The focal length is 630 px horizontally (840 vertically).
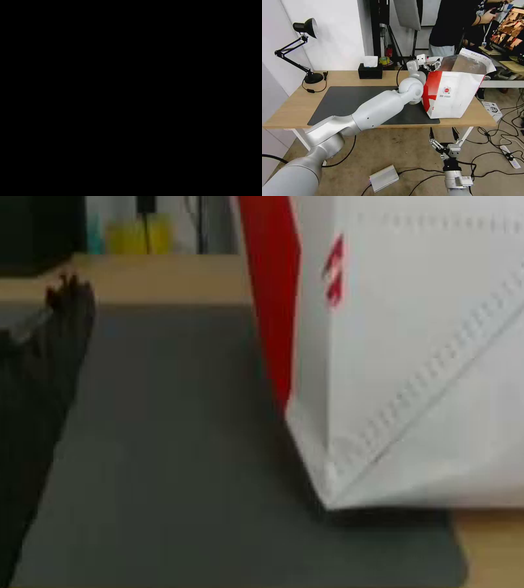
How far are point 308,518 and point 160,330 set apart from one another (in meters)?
0.29

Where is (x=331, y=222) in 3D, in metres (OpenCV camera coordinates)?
(0.030, -0.053, 0.258)

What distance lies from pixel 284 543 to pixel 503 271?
12.8cm

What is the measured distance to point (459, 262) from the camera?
0.835ft

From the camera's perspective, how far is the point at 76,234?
0.85 m

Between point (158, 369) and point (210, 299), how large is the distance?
18.5 centimetres

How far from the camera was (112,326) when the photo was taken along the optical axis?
0.56m

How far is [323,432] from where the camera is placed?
279 millimetres

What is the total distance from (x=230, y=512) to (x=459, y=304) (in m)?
0.13

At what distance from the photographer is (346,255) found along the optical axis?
0.26m

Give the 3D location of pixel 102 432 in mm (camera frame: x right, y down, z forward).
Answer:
(-92, 18, 374)

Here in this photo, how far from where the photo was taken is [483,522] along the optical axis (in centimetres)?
28.5

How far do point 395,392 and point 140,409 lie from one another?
18.9 centimetres

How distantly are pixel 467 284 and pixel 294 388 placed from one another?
87mm

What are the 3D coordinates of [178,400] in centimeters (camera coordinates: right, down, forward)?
(-5.3, 0.4, 41.3)

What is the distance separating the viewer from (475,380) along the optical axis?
263 mm

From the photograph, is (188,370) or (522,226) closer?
(522,226)

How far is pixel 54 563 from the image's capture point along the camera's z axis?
274 mm

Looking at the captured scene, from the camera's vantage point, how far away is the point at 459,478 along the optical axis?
0.27 meters

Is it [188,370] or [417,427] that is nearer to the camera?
[417,427]
